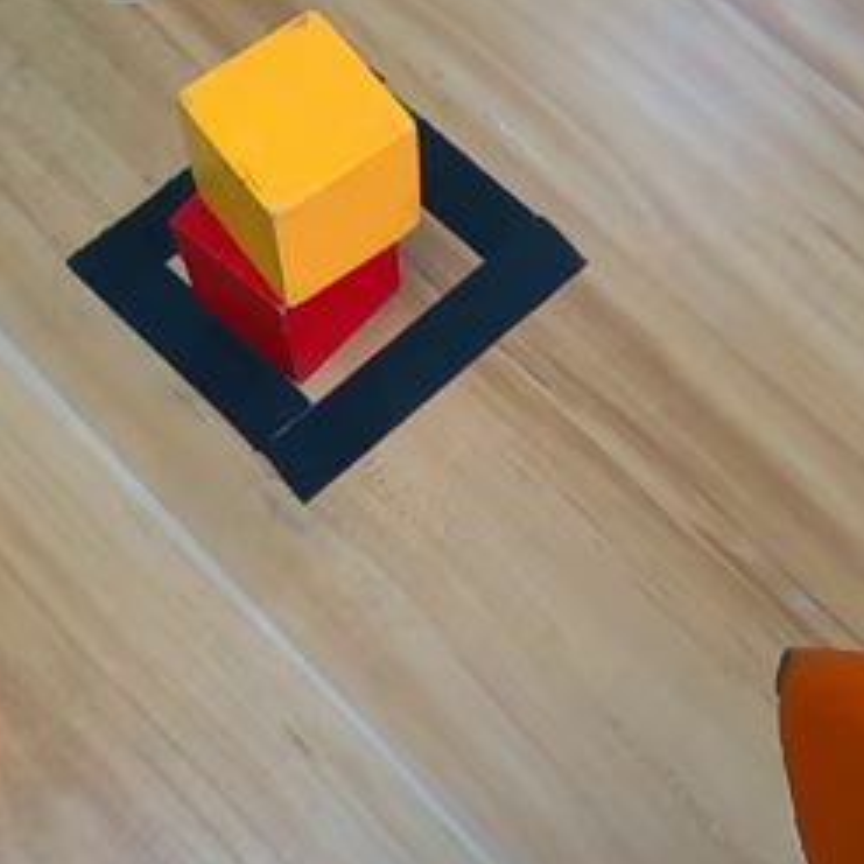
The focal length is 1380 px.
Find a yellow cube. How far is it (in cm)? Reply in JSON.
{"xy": [299, 138], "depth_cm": 29.8}
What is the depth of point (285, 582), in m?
0.353
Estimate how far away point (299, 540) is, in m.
0.356
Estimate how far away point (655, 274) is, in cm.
36.8
